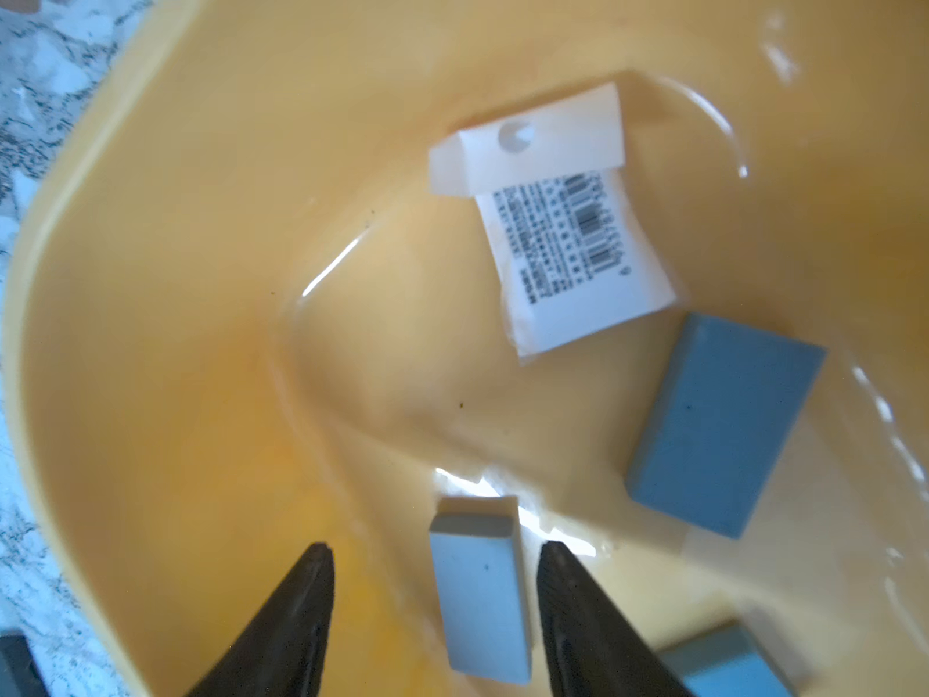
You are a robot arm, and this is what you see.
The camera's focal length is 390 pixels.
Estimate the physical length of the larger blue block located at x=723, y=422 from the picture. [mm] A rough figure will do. Approximately 43 millimetres.
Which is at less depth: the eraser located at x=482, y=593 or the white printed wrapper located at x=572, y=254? The white printed wrapper.
